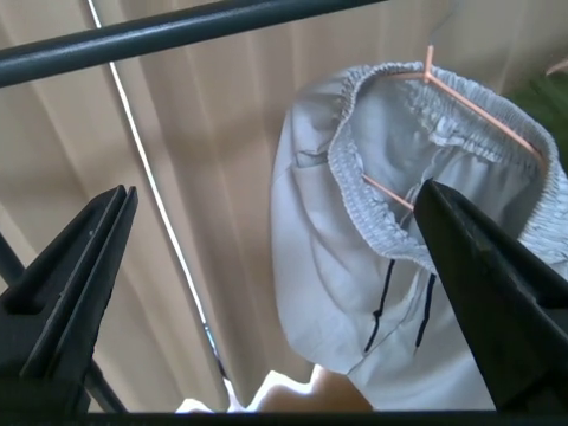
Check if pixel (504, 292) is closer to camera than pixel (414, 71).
Yes.
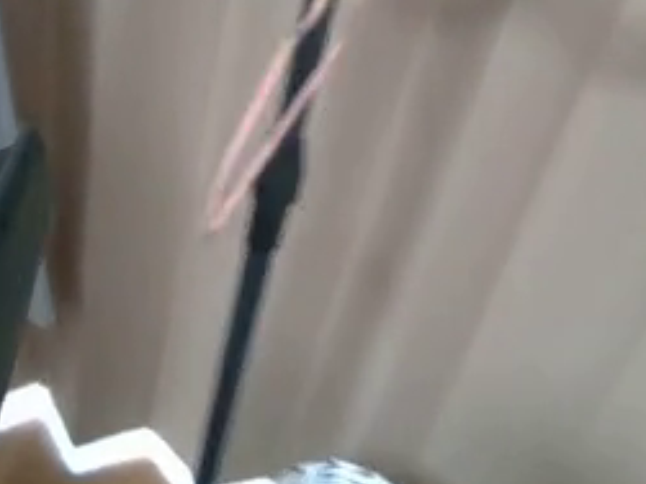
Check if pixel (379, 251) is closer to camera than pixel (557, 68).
No.
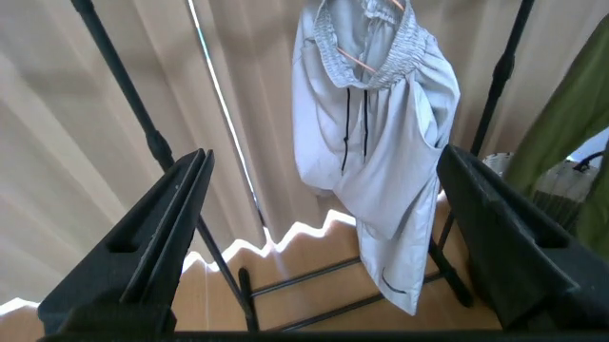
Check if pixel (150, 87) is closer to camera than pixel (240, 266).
Yes.
